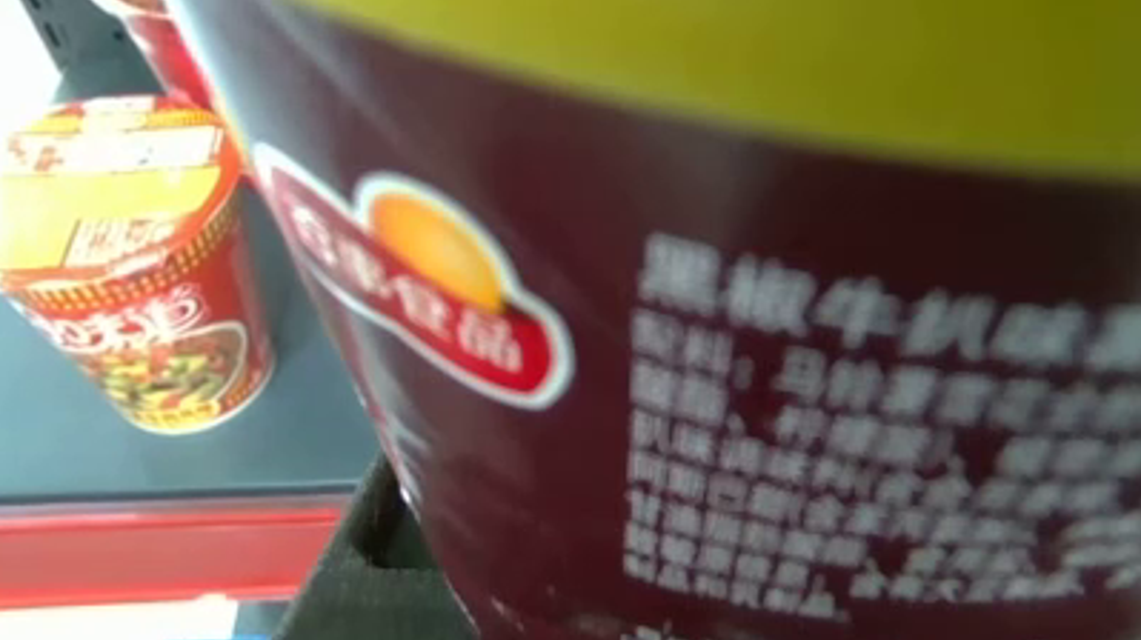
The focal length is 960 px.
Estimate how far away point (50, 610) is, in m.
0.357
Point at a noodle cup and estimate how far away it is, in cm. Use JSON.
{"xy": [101, 238], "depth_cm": 29.0}
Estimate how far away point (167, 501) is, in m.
0.346
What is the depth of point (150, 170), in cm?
30.8
